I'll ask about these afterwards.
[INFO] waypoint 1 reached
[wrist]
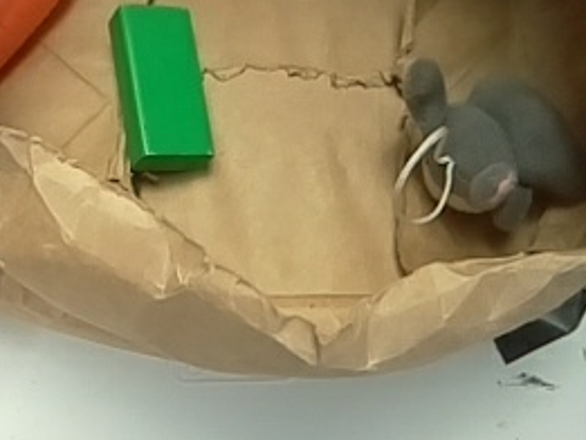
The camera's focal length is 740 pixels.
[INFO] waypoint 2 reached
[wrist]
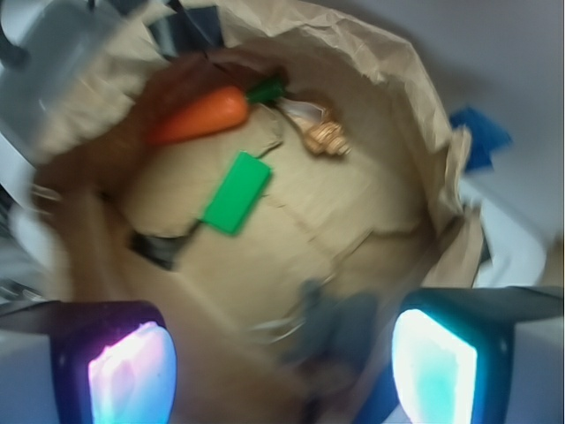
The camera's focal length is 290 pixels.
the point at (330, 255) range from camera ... 23 centimetres
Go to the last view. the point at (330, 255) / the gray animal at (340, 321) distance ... 6 centimetres
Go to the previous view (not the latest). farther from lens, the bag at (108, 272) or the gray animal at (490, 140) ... the gray animal
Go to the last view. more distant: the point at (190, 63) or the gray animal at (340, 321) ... the point at (190, 63)
